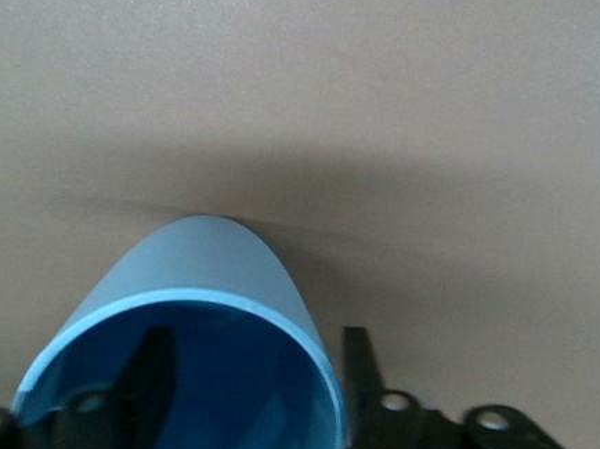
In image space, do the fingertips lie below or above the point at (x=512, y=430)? In the 2D image, the fingertips are above the point at (x=512, y=430).
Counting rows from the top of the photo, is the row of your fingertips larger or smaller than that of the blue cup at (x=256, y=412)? The row number is smaller for the fingertips.
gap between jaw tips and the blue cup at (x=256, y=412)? About 26mm from the blue cup at (x=256, y=412).
